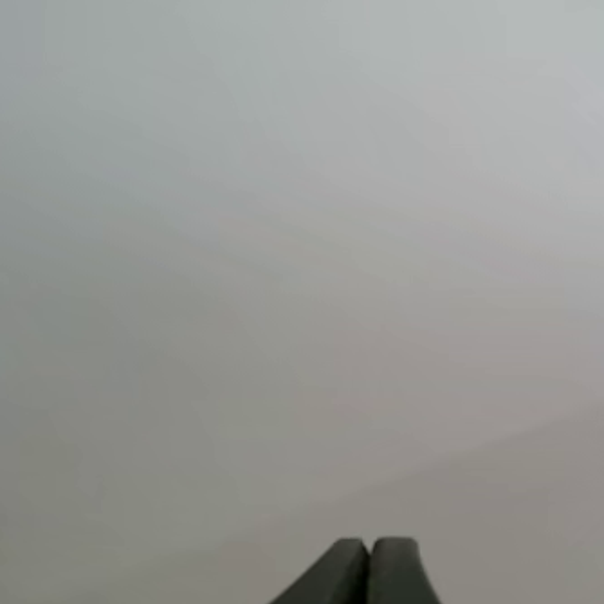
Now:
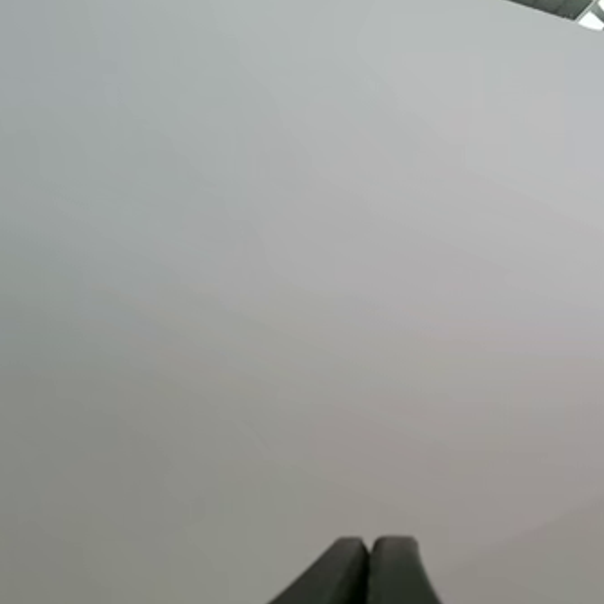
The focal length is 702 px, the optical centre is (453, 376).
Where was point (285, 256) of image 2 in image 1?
[286, 126]
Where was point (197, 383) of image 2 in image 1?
[185, 253]
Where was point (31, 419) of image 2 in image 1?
[9, 275]
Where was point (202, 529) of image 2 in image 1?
[183, 405]
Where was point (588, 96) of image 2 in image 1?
out of view
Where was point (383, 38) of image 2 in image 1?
out of view
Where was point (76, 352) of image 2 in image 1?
[59, 209]
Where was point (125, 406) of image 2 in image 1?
[108, 271]
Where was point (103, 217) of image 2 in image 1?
[92, 63]
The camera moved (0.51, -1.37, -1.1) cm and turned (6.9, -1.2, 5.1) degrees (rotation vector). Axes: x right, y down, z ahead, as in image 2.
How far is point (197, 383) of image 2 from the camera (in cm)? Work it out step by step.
Same point in image 1: (185, 253)
Lens distortion: small
Without the rotation = (185, 253) rotated by (-6.9, 1.2, -5.1) degrees = (199, 362)
Parallax in y = 362 - 383 = -21 px
Pixels from centre = 362 - 376 = -14 px
Depth = (focal length * move down - pixels from centre * move ahead) / parallax = (702 * (-1.37) - (-14) * (-1.1)) / (-21) = (-961.74 - 15.4) / (-21) = -977.14 / (-21) = 46.5 cm
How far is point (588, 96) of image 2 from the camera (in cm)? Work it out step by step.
Same point in image 1: out of view, so can't triangulate
Depth ≈ 46.3 cm
